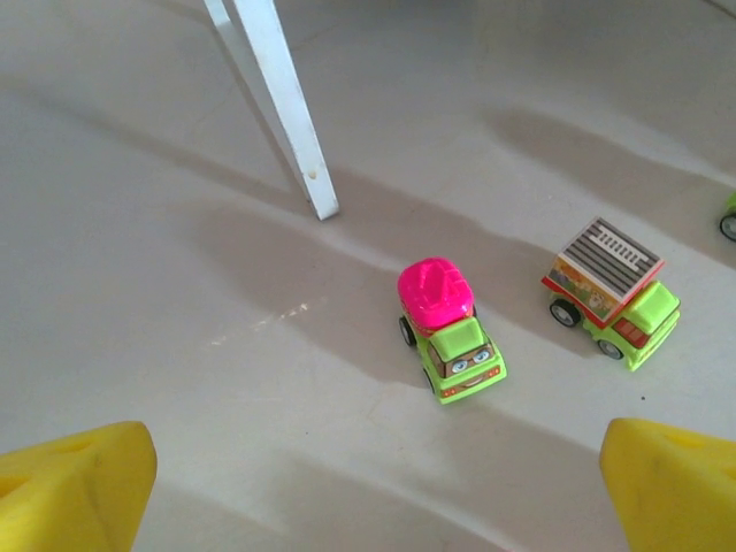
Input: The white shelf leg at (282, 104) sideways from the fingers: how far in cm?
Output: 3.6 centimetres to the left.
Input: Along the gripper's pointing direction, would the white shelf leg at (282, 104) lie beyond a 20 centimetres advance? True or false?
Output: False.
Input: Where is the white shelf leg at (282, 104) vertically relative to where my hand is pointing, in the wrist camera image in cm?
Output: 5.6 centimetres up.
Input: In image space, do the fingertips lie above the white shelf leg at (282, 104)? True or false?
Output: False.
